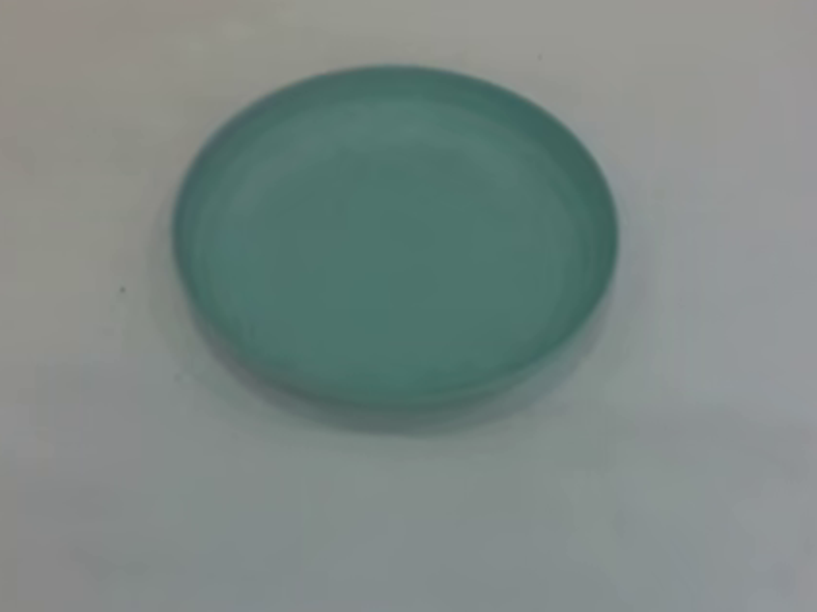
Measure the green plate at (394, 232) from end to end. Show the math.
Real size: about 20.1 cm
Edge pixels: (174, 237), (615, 237)
Size in the image = 615 - 174 = 441 px
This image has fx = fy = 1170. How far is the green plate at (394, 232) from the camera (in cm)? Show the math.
Distance = focal length * real size / size in the image = 1170 * 20.1 / 441 = 53.3 cm
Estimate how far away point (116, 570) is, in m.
0.467
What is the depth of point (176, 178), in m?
0.574
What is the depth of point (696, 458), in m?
0.495
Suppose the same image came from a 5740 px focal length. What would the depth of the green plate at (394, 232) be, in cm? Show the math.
Distance = focal length * real size / size in the image = 5740 * 20.1 / 441 = 261.6 cm
